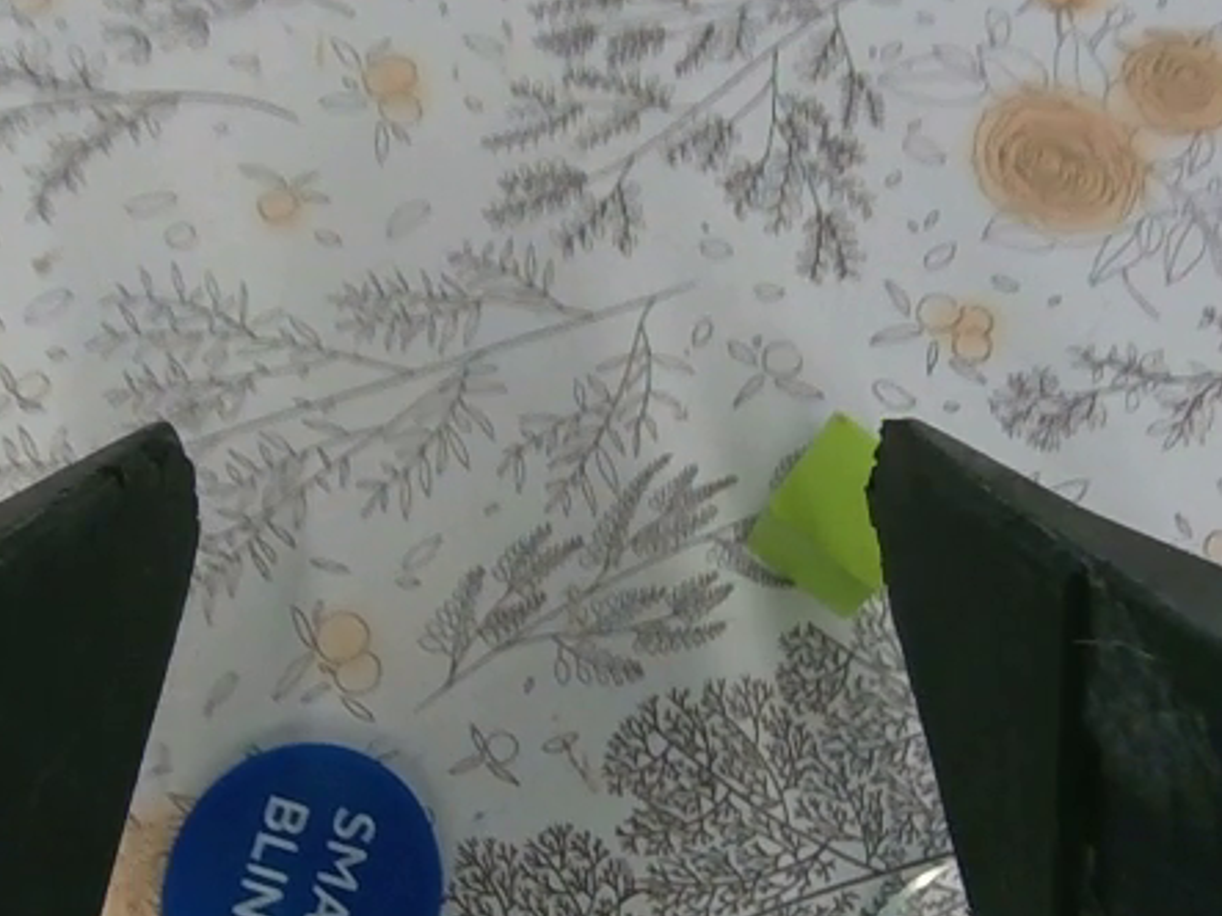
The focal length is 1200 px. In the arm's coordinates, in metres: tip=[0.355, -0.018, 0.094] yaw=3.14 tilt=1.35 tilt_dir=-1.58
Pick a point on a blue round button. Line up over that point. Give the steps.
Blue round button: pixel (304, 853)
Where the gripper would land: (537, 612)
Offset right in the image ≈ -0.041 m
Offset up in the image ≈ -0.042 m
Image right, in the arm's axes = (cos(yaw), sin(yaw)) = (cos(3.14), sin(3.14)) = (-1.000, 0.002)
Image up, in the arm's axes = (-sin(yaw), cos(yaw)) = (-0.002, -1.000)
Move = offset right × image right + offset up × image up = -0.041 × (-1.000, 0.002) + (-0.042) × (-0.002, -1.000) = (0.041, 0.042) m
Target = tip + move = (0.355, -0.018) + (0.041, 0.042) = (0.396, 0.024) m
Distance to move = √(0.041² + 0.042²) = 0.059 m
Lined up already (within 0.02 m)? 0.059 ≥ 0.02, so no
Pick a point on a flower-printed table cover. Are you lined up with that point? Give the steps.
Flower-printed table cover: pixel (481, 62)
Where the gripper would land: (537, 612)
Offset right in the image ≈ -0.012 m
Offset up in the image ≈ 0.131 m
Image right, in the arm's axes = (cos(yaw), sin(yaw)) = (cos(3.14), sin(3.14)) = (-1.000, 0.002)
Image up, in the arm's axes = (-sin(yaw), cos(yaw)) = (-0.002, -1.000)
Move = offset right × image right + offset up × image up = -0.012 × (-1.000, 0.002) + 0.131 × (-0.002, -1.000) = (0.012, -0.131) m
Target = tip + move = (0.355, -0.018) + (0.012, -0.131) = (0.367, -0.149) m
Distance to move = √(0.012² + (-0.131)²) = 0.132 m
Lined up (within 0.02 m)? 0.132 ≥ 0.02, so no
